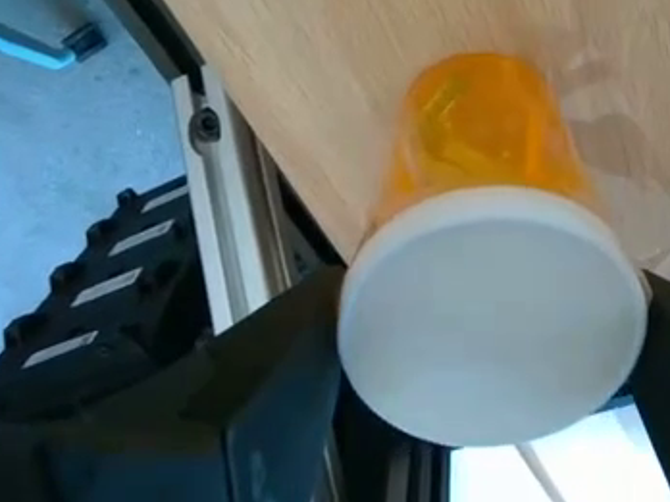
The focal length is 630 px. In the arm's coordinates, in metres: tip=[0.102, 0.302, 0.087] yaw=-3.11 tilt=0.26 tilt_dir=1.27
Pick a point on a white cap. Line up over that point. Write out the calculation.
White cap: at (495, 302)
Spot straight below the gripper: (488, 287)
Gap right in the picture ≈ 0.000 m
Gap up in the picture ≈ 0.014 m (as if seen from straight overhead; perspective puts the point's pixel below the landing spot)
Picture right, in the arm's axes = (cos(yaw), sin(yaw)) = (cos(-3.11), sin(-3.11)) = (-1.000, -0.032)
Picture up, in the arm's axes = (-sin(yaw), cos(yaw)) = (0.032, -1.000)
Move = gap right · picture right + gap up · picture up = 0.000 · (-1.000, -0.032) + 0.014 · (0.032, -1.000) = (0.000, -0.014) m
Goal = tip + move = (0.102, 0.302) + (0.000, -0.014) = (0.102, 0.288) m
Length of the move = √(0.000² + (-0.014)²) = 0.014 m
Lined up to begin with (within 0.02 m)? 0.014 < 0.02, so yes
